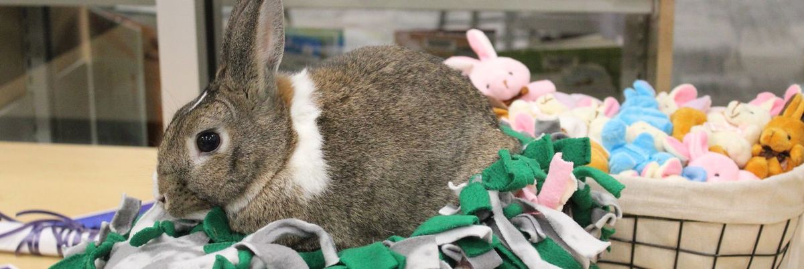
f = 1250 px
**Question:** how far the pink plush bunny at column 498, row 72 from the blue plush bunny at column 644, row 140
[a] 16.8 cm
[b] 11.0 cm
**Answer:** [a] 16.8 cm

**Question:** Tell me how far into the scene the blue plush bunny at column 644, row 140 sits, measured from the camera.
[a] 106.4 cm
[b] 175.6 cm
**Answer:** [a] 106.4 cm

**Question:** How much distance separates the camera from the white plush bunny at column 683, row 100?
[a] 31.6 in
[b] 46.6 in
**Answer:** [b] 46.6 in

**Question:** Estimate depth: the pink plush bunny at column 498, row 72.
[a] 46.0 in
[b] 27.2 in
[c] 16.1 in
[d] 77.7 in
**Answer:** [a] 46.0 in

